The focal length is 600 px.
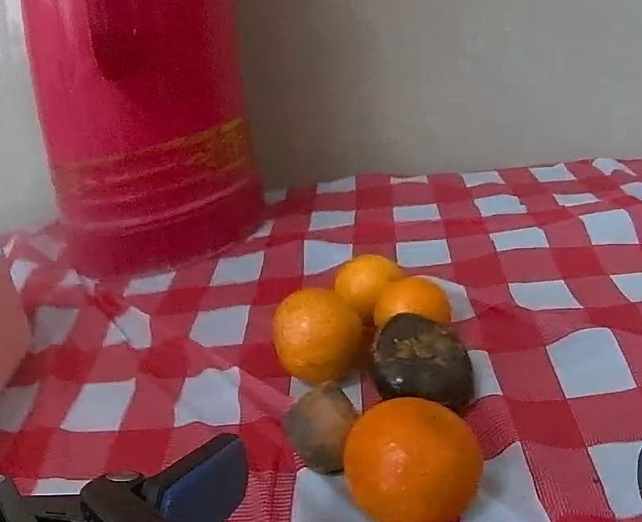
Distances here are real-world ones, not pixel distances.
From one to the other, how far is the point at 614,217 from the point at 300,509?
0.254 m

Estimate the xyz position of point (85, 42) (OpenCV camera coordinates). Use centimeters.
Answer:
(-13.7, -12.1, 30.8)

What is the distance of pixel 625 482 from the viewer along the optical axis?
0.551 ft

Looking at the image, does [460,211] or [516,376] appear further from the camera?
[460,211]

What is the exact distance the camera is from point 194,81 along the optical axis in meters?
0.345

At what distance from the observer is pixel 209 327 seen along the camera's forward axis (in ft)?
0.988

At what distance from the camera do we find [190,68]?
1.118 feet

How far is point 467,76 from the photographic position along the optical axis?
1.483 ft

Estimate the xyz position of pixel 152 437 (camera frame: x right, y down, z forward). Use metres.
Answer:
(-0.070, 0.068, 0.230)

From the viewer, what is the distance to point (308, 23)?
444 mm

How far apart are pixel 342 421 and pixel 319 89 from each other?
0.333 metres

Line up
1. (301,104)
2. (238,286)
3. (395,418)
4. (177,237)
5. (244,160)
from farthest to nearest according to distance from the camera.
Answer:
1. (301,104)
2. (244,160)
3. (177,237)
4. (238,286)
5. (395,418)

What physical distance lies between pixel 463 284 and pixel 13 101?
1.395 ft

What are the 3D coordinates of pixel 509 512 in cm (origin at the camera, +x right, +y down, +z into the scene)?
(5.5, 7.7, 16.7)

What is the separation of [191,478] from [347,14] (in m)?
0.403

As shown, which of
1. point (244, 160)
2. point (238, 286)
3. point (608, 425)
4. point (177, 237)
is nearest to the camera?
point (608, 425)

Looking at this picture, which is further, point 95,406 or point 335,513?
point 95,406

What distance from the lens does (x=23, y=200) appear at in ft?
1.692

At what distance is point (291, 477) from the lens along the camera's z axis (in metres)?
0.200

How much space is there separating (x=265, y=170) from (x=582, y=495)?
378 millimetres

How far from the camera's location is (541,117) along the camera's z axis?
1.508ft

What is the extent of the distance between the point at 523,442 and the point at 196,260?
24.0 cm

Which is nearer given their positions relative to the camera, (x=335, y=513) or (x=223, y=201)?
(x=335, y=513)
